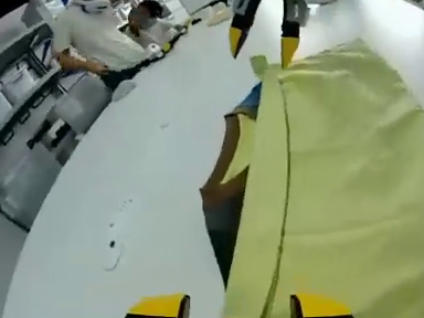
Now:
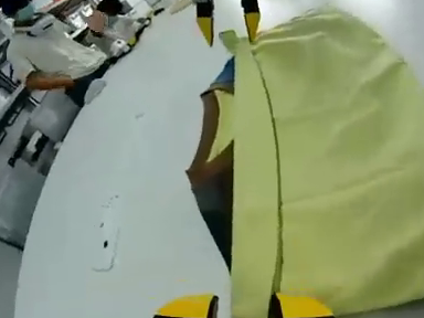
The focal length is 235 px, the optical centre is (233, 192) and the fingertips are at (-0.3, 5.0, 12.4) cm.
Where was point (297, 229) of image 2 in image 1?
[294, 260]
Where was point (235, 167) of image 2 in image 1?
[246, 192]
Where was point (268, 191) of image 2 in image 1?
[274, 221]
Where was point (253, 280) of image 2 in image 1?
[248, 298]
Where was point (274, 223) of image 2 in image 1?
[274, 251]
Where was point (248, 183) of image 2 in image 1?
[257, 211]
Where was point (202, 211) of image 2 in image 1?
[210, 230]
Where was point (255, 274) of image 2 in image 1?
[251, 292]
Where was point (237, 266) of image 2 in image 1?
[235, 283]
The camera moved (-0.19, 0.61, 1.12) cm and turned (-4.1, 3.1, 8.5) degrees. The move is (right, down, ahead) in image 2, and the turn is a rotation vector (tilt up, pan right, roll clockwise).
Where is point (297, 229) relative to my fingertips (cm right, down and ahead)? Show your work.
Match in image 1: (294, 260)
Lens distortion: small
Without the rotation = (294, 260) rotated by (4.1, -3.1, -8.5) degrees = (288, 233)
Parallax in x = 288 - 297 = -9 px, too small to triangulate
Estimated depth: about 14.0 cm
Right of the camera: about 4.0 cm
Down from the camera: about 2.2 cm
From the fingertips = (right, down, depth) - fingertips = (4.0, 2.2, 14.0) - (-0.3, 5.0, 12.4) = (4.3, -2.8, 1.6) cm
Would the fingertips close on that exact spot? no
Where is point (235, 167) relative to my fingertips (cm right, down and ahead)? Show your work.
Match in image 1: (246, 192)
Lens distortion: small
Without the rotation = (246, 192) rotated by (4.1, -3.1, -8.5) degrees = (232, 174)
Parallax in y = 174 - 167 = 7 px, too small to triangulate
Estimated depth: about 18.6 cm
Right of the camera = (x - centre x) * depth / focal length = (235 - 233) * 18.6 / 235 = 0.2 cm
Down from the camera = (y - centre y) * depth / focal length = (167 - 192) * 18.6 / 235 = -2.0 cm
From the fingertips = (right, down, depth) - fingertips = (0.2, -2.0, 18.6) - (-0.3, 5.0, 12.4) = (0.5, -7.0, 6.2) cm
Would the fingertips close on that exact spot? no
